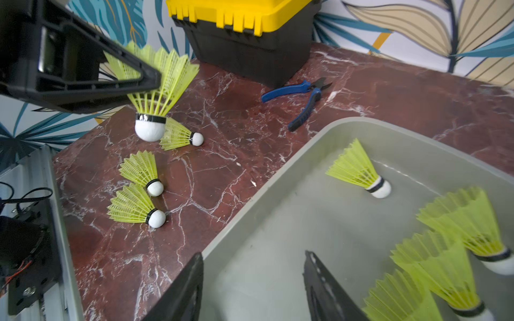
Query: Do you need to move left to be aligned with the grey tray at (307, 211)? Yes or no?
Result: No
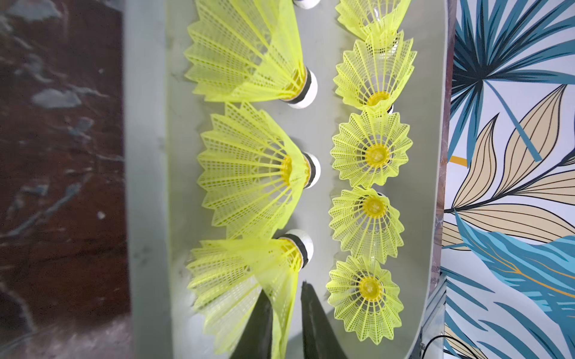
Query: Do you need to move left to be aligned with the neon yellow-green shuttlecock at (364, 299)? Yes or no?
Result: No
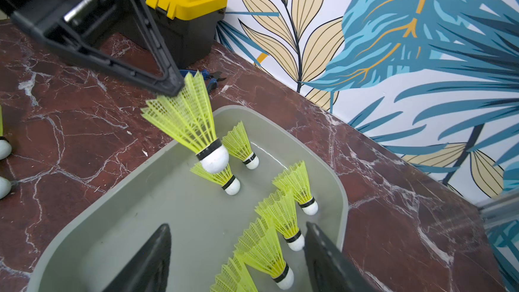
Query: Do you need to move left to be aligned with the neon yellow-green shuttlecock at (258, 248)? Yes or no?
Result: No
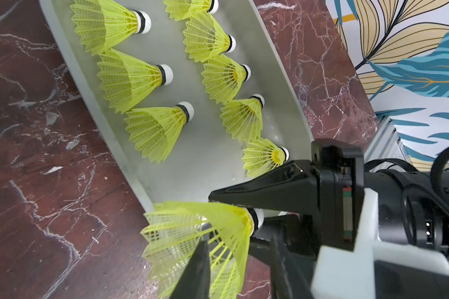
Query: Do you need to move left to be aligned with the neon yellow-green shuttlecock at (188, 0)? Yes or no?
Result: Yes
